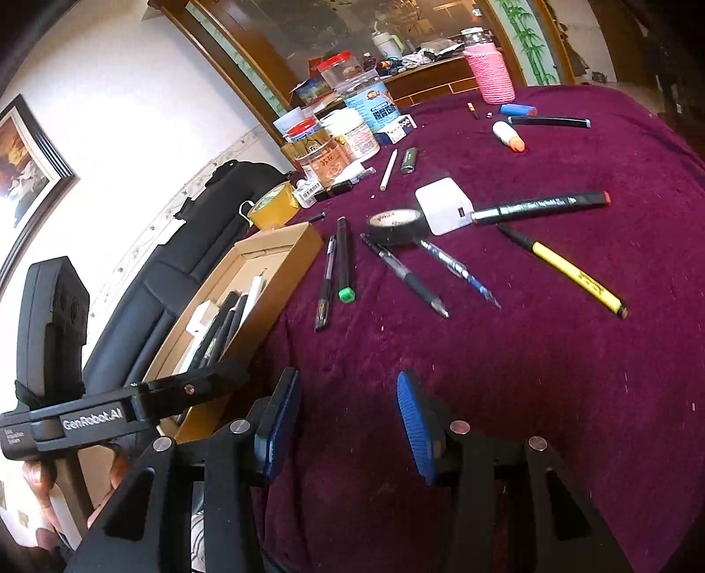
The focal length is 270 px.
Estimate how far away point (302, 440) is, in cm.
18.5
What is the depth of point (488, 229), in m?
0.218
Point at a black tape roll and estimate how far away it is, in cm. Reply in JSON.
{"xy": [392, 227], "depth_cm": 23.8}
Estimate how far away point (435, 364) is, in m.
0.171
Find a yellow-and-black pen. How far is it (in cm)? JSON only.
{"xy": [542, 251], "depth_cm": 16.4}
